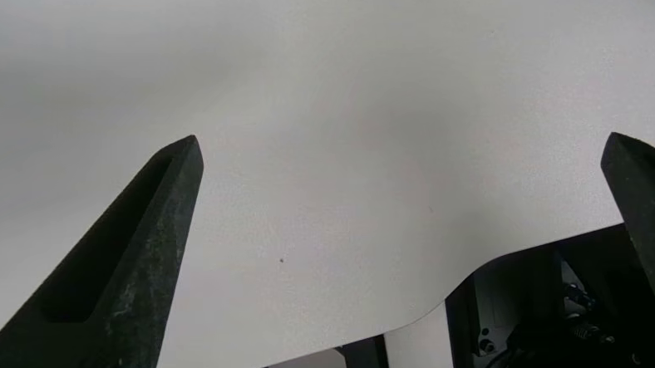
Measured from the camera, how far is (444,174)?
262 millimetres

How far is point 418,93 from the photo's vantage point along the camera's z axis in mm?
250

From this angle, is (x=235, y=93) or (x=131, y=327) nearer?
(x=131, y=327)

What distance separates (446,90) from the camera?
253 mm

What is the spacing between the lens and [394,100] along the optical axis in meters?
0.25

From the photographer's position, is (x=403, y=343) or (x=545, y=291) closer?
(x=403, y=343)

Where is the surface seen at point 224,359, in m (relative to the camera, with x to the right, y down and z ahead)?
(-0.048, 0.082, 0.257)

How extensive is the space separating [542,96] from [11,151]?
0.24 meters

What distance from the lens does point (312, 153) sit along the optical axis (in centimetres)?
24.6

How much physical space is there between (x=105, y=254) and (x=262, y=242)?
0.531 feet

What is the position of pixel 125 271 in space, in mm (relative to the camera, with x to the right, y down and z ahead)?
(-31, 13, 85)

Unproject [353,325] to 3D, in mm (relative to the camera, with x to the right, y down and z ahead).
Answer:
(13, 70, 269)

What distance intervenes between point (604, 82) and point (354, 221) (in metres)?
0.15

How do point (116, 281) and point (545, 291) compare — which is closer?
point (116, 281)

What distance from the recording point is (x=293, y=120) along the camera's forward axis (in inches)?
9.46

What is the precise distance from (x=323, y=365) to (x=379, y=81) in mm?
229

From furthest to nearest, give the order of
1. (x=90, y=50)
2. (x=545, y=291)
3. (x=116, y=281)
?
1. (x=545, y=291)
2. (x=90, y=50)
3. (x=116, y=281)

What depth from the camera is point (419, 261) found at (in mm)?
270

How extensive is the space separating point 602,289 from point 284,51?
293mm

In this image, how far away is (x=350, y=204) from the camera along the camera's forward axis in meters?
0.26

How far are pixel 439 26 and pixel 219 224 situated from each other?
0.14 meters

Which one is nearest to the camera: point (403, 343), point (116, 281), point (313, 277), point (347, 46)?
point (116, 281)

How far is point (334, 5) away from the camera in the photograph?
23.3cm
